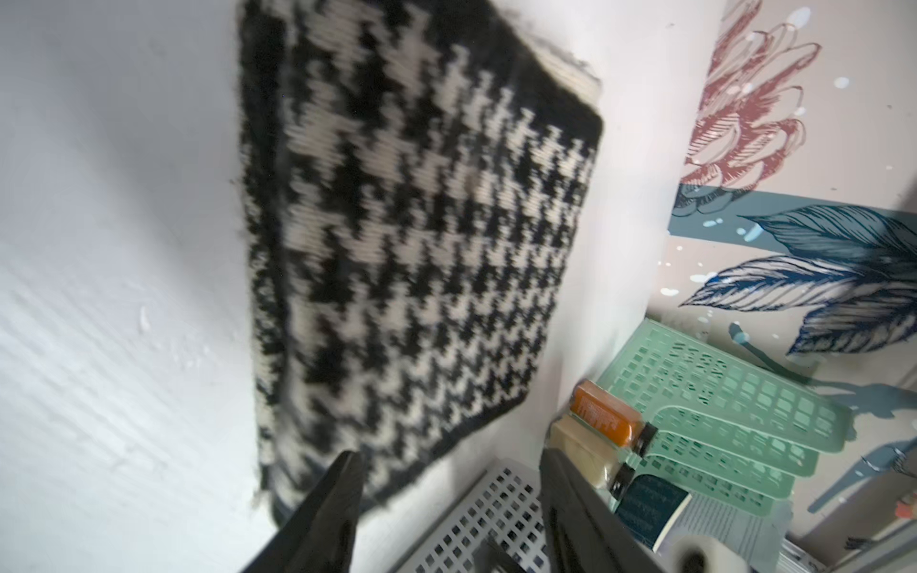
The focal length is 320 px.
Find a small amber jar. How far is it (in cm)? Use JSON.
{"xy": [606, 412], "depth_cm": 43.7}
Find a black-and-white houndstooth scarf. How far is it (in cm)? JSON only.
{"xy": [418, 140], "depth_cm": 10.3}
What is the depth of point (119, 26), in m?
0.08
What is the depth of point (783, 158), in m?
0.42
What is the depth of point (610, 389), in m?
0.54
